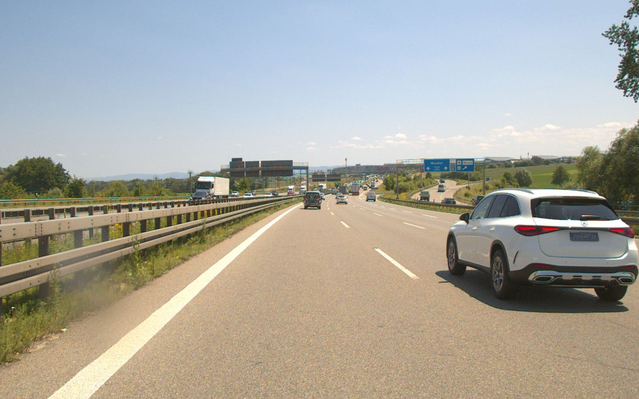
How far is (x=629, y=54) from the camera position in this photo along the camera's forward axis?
68.0 metres

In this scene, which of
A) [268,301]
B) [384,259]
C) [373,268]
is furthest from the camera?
[384,259]

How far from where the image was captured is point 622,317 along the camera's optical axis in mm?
7963

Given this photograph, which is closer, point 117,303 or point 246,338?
point 246,338

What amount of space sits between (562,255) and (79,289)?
265 inches

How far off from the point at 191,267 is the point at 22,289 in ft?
20.0

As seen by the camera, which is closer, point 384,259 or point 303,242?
point 384,259

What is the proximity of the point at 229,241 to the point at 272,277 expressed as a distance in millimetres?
8446

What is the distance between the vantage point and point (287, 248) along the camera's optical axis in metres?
17.8

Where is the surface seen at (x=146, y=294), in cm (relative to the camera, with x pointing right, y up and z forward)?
(-264, -138, 924)

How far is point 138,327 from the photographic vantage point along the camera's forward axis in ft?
22.8

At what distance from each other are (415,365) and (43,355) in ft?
11.5

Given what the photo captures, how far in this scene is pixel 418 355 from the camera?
234 inches

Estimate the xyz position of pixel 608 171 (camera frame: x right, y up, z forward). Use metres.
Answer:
(34.32, 3.20, 72.36)

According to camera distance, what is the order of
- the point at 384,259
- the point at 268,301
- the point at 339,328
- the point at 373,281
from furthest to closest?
the point at 384,259, the point at 373,281, the point at 268,301, the point at 339,328

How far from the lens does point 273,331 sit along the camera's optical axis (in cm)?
696

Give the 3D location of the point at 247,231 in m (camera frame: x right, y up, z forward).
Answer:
(-3.06, -1.29, 25.57)

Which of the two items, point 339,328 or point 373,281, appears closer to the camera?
point 339,328

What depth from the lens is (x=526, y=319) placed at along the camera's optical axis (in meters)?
7.80

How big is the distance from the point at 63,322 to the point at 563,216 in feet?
20.1

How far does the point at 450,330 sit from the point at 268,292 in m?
3.41

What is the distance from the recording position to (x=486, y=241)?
10.1 m

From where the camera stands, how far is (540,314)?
7977 millimetres
